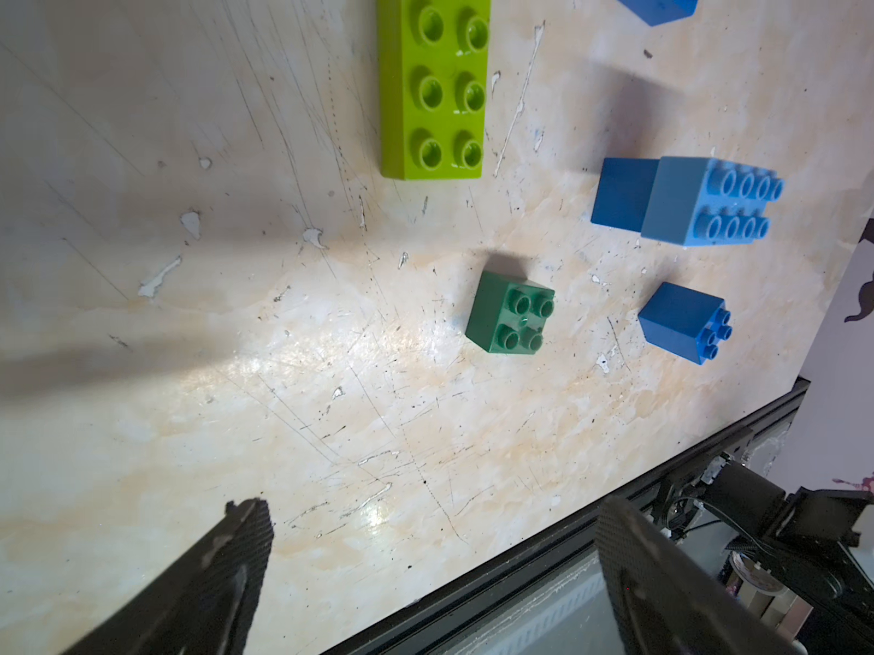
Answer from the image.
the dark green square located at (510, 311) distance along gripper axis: 83 millimetres
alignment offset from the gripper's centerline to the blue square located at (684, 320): Right: 166 millimetres / down: 22 millimetres
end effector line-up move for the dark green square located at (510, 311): Right: 36 millimetres / up: 16 millimetres
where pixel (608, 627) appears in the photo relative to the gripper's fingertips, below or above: Below
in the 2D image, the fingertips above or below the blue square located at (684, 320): Below
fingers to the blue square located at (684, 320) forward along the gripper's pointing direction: 148 millimetres
